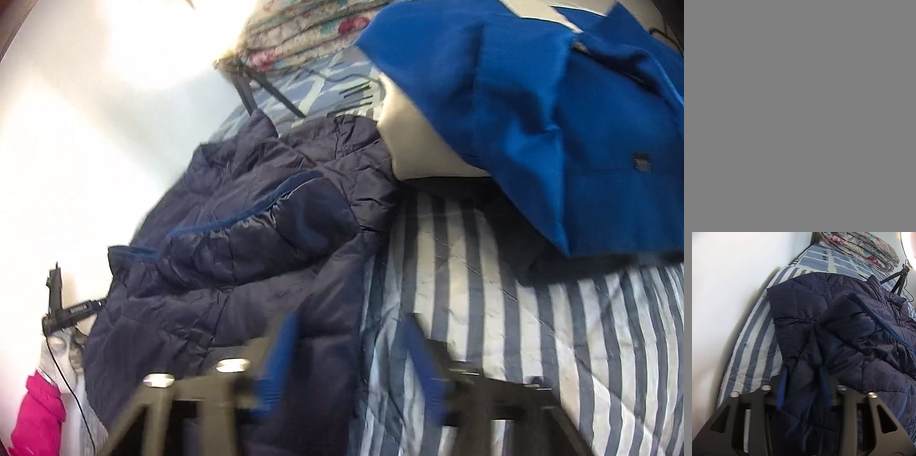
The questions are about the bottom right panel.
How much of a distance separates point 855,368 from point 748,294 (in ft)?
0.673

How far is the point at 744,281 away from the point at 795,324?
0.110 metres

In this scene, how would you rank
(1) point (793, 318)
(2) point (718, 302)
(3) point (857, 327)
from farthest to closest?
1. (1) point (793, 318)
2. (3) point (857, 327)
3. (2) point (718, 302)

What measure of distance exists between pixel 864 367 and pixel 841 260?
0.522m

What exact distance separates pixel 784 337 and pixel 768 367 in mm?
48

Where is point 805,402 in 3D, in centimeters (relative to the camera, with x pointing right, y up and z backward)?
(0.2, -6.7, -10.8)

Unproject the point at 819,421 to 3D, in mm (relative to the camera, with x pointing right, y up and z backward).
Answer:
(20, -94, -103)

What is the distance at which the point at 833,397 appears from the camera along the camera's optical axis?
0.226 feet

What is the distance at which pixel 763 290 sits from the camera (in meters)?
0.203

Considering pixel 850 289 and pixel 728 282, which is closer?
pixel 728 282

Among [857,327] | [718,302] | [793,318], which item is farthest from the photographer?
[793,318]

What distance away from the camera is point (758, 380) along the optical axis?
125 mm

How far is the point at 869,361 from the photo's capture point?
0.135 metres

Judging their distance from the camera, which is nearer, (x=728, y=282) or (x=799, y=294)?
(x=728, y=282)

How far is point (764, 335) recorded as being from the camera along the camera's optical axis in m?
0.152

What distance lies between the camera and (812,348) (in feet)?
0.424

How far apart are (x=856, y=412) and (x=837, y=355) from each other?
0.084 meters

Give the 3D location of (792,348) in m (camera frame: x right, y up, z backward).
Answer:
(-0.015, -0.006, -0.137)

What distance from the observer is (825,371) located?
107 mm

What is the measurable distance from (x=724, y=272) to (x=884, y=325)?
0.239 meters

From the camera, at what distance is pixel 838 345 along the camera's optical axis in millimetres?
132

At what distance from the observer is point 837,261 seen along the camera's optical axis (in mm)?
362

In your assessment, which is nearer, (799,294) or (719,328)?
(719,328)
